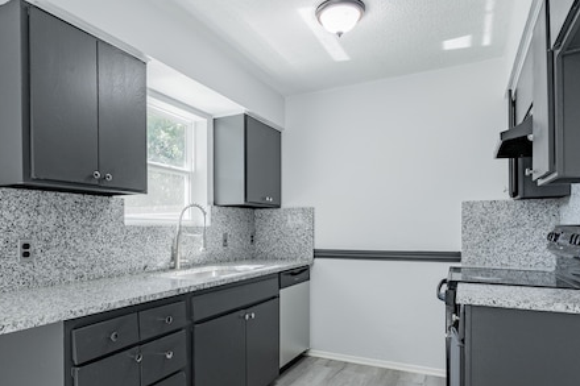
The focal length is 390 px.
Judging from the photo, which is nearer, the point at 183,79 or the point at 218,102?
the point at 183,79

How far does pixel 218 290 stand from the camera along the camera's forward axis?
7.23 ft

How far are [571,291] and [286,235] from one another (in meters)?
2.40

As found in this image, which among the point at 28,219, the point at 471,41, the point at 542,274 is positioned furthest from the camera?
the point at 471,41

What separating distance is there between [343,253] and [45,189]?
242cm

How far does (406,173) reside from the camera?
3.42m

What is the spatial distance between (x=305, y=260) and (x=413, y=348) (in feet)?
3.87

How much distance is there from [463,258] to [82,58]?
2.87 metres

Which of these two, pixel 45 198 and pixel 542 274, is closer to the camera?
pixel 45 198

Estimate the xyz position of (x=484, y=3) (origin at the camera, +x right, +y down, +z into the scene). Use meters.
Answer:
(1.12, -1.08, 2.45)

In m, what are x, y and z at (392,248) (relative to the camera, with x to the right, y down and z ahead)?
(0.87, 0.48, 3.40)

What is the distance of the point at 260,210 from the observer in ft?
12.8

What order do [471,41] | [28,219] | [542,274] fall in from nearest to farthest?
[28,219] → [542,274] → [471,41]

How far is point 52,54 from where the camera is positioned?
1734 millimetres

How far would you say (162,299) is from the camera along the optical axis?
1793 mm

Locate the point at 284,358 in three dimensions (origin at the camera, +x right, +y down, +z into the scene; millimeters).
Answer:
(-51, 1327, 3036)

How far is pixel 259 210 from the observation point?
3.90 metres

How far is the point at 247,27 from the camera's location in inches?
104

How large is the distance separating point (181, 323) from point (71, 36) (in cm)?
144

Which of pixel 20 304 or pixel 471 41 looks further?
pixel 471 41

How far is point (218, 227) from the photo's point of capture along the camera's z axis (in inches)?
133

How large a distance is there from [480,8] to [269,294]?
2.24 meters

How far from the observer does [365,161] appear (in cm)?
357
